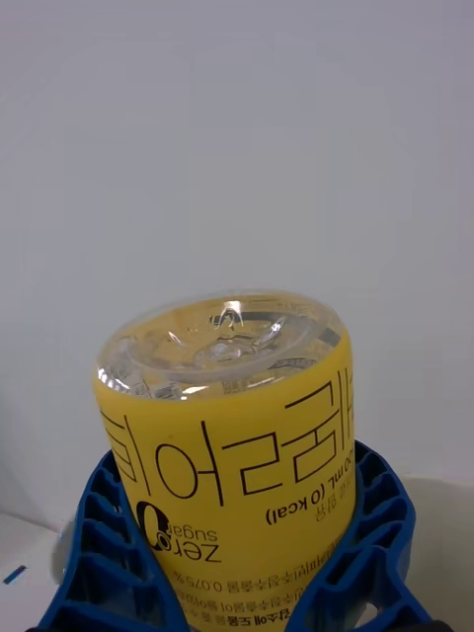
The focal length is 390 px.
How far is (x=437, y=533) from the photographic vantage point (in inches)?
13.91

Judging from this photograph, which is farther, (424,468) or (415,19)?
(424,468)

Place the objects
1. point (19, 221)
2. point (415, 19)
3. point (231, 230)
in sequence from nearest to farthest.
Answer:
point (415, 19) < point (231, 230) < point (19, 221)

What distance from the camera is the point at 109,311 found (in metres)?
0.504

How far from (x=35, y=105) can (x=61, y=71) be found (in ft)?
0.181

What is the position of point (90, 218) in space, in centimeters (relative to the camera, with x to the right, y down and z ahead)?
(-17.9, -12.1, 47.6)

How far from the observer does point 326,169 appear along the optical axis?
34.2 centimetres

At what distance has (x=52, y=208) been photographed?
0.489 m

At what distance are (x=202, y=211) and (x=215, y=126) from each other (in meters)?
0.083

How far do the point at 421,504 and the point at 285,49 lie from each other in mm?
427

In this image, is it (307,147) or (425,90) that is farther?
(307,147)

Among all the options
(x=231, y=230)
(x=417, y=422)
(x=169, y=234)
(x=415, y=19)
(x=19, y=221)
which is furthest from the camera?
(x=19, y=221)

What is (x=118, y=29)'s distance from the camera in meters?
0.388

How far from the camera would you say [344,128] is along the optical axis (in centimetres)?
32.7

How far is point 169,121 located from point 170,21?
0.286 ft

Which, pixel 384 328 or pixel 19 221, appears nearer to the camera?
pixel 384 328

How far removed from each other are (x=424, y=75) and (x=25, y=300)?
541 mm

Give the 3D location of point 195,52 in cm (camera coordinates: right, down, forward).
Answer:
(-3.9, -25.1, 36.5)

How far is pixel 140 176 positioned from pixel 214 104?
0.376ft

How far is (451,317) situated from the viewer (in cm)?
32.4

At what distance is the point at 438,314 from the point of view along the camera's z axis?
1.078ft

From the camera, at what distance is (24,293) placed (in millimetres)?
550

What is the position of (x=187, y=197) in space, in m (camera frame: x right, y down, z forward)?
(-0.052, -0.128, 0.412)
